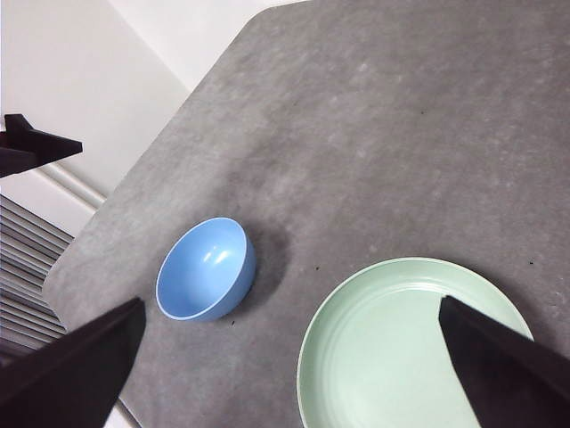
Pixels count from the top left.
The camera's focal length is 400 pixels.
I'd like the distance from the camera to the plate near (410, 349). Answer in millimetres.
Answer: 358 mm
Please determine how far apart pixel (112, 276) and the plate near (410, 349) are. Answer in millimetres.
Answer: 502 mm
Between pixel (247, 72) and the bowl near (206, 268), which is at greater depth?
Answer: pixel (247, 72)
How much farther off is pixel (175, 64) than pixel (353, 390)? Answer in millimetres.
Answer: 919 mm
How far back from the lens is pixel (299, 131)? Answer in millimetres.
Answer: 620 mm
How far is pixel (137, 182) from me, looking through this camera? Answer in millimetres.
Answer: 798 mm
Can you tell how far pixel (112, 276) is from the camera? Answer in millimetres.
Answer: 662 mm
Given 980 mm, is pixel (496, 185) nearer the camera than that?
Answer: yes
